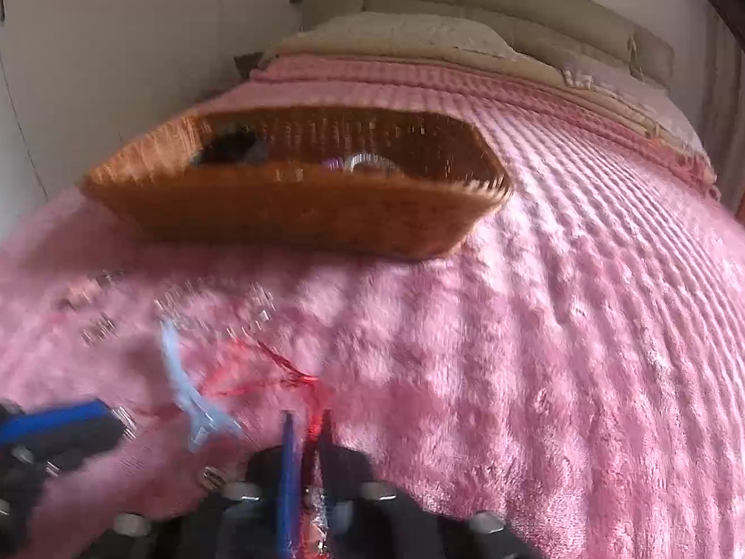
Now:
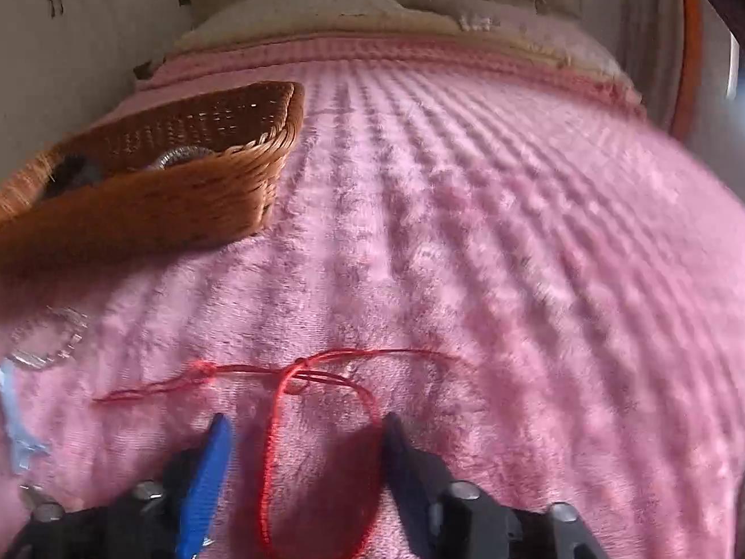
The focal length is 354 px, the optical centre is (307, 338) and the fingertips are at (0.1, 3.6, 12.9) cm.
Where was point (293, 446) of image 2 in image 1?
[503, 451]
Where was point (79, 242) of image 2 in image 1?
[252, 221]
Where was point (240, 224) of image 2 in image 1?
[438, 248]
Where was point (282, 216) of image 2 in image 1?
[462, 247]
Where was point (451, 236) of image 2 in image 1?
[592, 298]
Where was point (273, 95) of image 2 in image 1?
[452, 130]
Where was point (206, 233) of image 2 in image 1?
[407, 248]
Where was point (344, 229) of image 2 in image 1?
[518, 273]
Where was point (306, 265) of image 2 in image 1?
[496, 299]
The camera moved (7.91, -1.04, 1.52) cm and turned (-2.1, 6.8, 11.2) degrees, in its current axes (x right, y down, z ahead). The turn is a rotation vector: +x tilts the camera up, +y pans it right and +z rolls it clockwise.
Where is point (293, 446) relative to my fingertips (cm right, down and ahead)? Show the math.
In image 1: (503, 451)
Lens distortion: too large to triangulate
Depth ≈ 11.9 cm
Right of the camera = (x - centre x) * depth / focal length = (293 - 307) * 11.9 / 354 = -0.5 cm
Down from the camera = (y - centre y) * depth / focal length = (446 - 338) * 11.9 / 354 = 3.6 cm
From the fingertips = (right, down, depth) - fingertips = (-0.5, 3.6, 11.9) - (0.1, 3.6, 12.9) = (-0.6, 0.0, -1.0) cm
Would the fingertips close on that exact spot? yes
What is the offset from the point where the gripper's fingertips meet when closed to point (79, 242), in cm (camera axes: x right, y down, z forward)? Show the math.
In image 1: (252, 221)
Lens distortion: too large to triangulate
Depth ≈ 17.3 cm
Right of the camera ≈ -13.6 cm
Down from the camera ≈ -5.7 cm
From the fingertips = (right, down, depth) - fingertips = (-13.6, -5.7, 17.3) - (0.1, 3.6, 12.9) = (-13.7, -9.3, 4.4) cm
Would the fingertips close on that exact spot? no
